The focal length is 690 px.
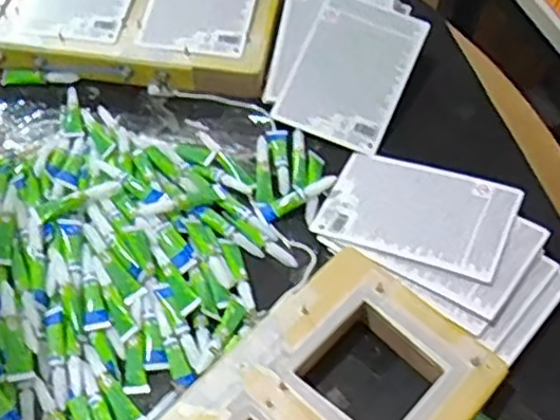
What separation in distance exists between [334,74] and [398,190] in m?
0.15

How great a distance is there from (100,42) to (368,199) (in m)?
0.33

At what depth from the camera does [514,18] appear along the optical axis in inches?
36.21

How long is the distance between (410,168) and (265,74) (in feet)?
0.60

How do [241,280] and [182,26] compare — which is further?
[182,26]

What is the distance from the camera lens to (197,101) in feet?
2.43

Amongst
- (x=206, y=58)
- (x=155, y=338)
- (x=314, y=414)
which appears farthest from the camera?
(x=206, y=58)

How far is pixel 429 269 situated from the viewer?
600 millimetres

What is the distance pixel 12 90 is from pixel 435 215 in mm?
464

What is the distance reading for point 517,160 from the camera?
2.322 ft

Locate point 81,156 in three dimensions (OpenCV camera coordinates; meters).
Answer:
(-0.190, -0.051, 0.666)

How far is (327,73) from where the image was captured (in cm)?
73.4

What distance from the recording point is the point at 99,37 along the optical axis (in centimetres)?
74.2

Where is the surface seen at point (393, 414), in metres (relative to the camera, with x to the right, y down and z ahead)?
(0.092, 0.166, 0.552)

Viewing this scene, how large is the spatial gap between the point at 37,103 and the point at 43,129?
0.04m

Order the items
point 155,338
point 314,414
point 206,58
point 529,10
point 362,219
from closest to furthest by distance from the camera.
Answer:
point 314,414 < point 155,338 < point 362,219 < point 206,58 < point 529,10

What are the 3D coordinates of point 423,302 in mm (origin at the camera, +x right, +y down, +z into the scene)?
(120, 77, 573)

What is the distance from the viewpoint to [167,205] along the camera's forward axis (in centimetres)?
63.0

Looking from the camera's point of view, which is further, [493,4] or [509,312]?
[493,4]

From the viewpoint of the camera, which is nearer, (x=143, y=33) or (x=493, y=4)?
(x=143, y=33)

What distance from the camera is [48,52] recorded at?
0.73 m

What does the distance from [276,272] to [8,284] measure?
0.23m

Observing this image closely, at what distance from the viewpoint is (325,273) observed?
1.889 ft
